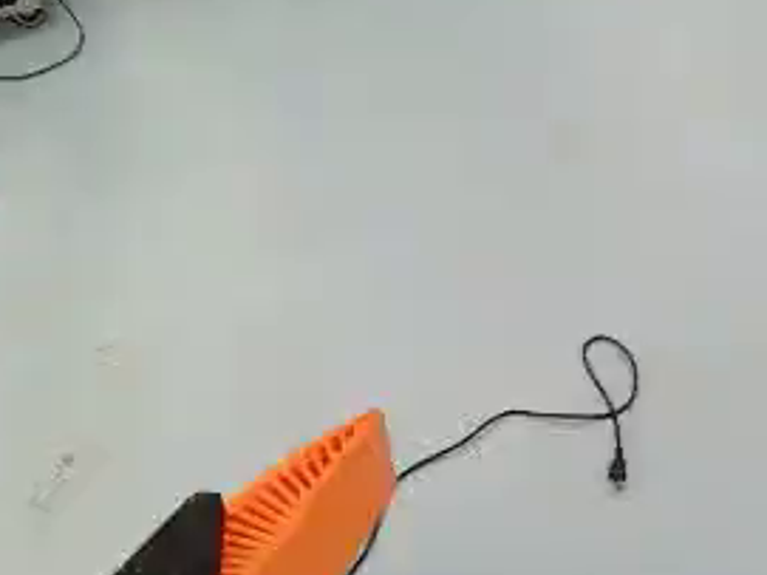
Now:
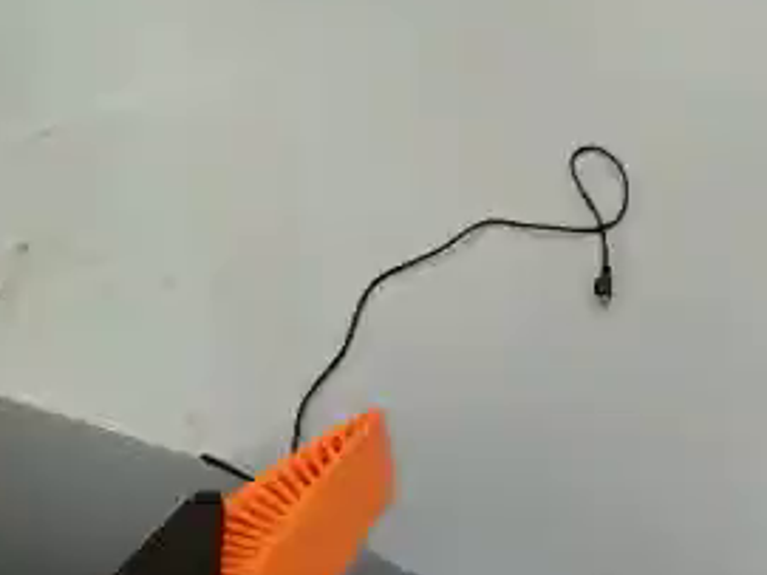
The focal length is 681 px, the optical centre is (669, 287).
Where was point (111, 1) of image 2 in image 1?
[168, 227]
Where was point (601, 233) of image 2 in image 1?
[613, 418]
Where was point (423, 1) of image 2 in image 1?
[447, 214]
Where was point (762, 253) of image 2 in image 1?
[766, 431]
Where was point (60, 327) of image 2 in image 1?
[94, 538]
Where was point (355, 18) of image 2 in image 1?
[386, 232]
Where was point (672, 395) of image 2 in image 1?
out of view
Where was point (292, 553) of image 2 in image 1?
on the gripper
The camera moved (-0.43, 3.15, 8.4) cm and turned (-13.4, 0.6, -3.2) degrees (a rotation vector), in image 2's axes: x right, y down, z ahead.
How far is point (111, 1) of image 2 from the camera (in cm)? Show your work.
Same point in image 1: (168, 227)
Lens distortion: too large to triangulate
Depth by eye ≈ 134.0 cm
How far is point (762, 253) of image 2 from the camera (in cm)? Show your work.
Same point in image 1: (766, 431)
Lens distortion: small
With the camera's turn undone = (766, 431) rotated by (13.4, -0.6, 3.2) degrees = (753, 274)
Disparity in y = 274 − 253 = 21 px
Pixels from centre = 274 − 287 = -13 px
Depth = (focal length × move down − pixels from centre × move ahead) ÷ disparity = (681 × 3.15 − (-13) × 8.4) ÷ 21 = (2145.15 − (-109.2)) ÷ 21 = 2254.35 ÷ 21 = 107.3 cm
